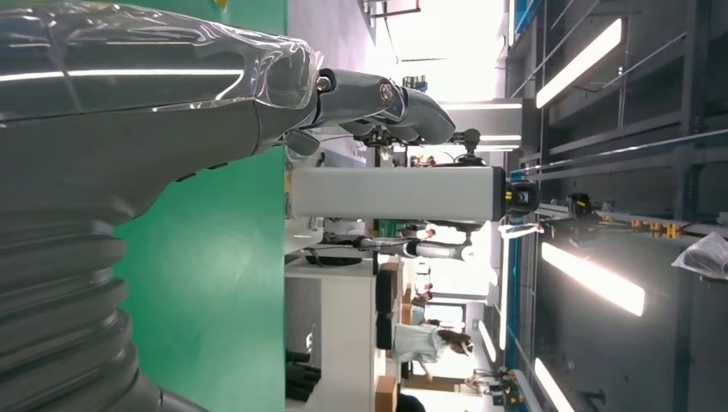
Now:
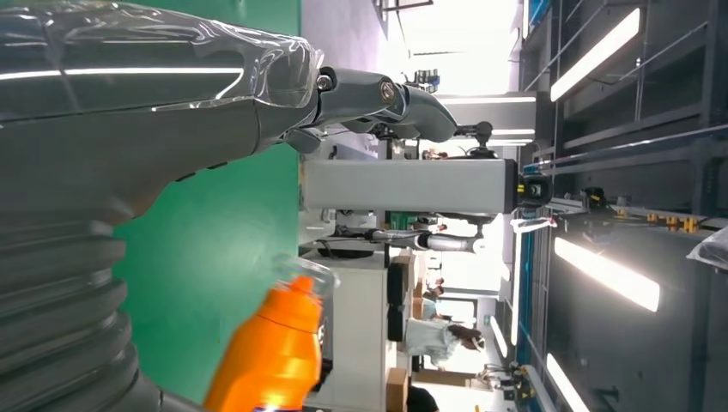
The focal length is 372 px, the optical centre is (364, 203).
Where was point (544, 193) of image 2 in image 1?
[532, 200]
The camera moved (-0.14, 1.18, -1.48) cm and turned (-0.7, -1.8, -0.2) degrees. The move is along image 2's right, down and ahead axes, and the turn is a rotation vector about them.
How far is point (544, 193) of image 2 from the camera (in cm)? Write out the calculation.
Match in image 1: (532, 200)
Lens distortion: small
With the camera's turn undone = (532, 200) rotated by (0.7, 1.8, 0.2) degrees = (546, 196)
Disparity in y = 196 − 193 = 3 px, too small to triangulate
Depth ≈ 164.4 cm
